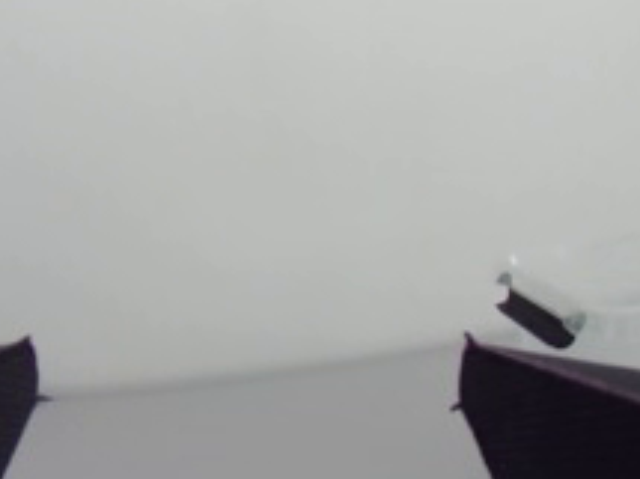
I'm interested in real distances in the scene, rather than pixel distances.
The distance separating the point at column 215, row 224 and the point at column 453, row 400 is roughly 0.342 meters.
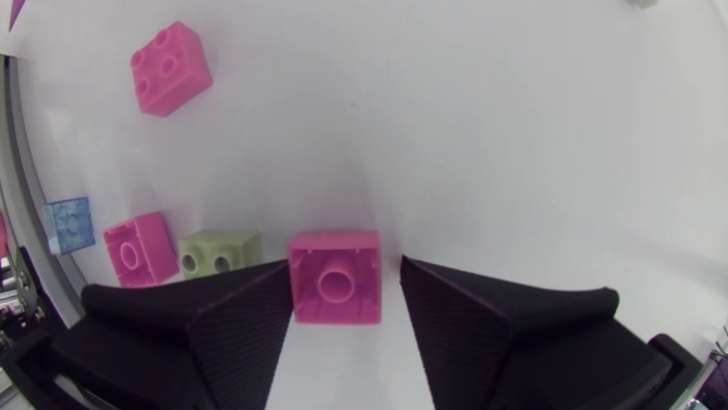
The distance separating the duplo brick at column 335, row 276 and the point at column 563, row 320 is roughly 0.086 meters.
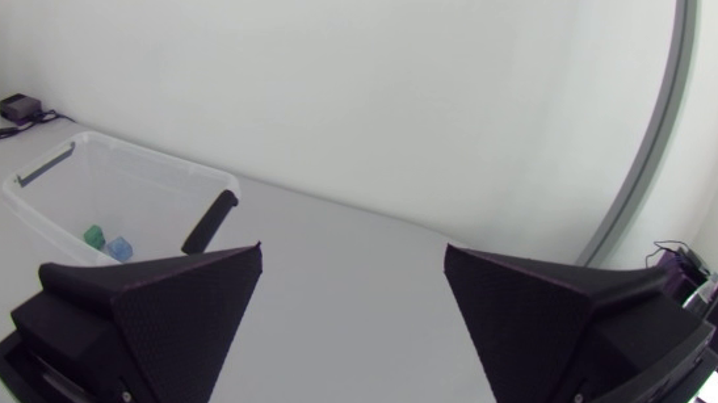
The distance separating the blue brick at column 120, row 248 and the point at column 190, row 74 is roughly 0.418 meters.
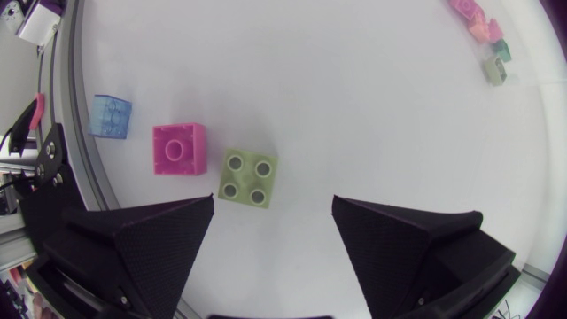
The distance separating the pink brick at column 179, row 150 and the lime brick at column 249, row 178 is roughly 0.047 meters.
